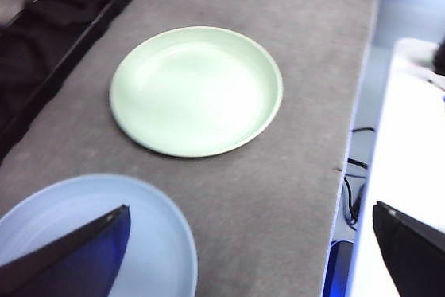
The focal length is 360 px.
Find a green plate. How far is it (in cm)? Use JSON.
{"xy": [196, 90], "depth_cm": 45.5}
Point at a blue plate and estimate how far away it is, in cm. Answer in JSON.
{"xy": [155, 261], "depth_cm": 33.9}
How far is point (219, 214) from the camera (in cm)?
37.1
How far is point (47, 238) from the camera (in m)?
0.349
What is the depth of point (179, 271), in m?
0.329
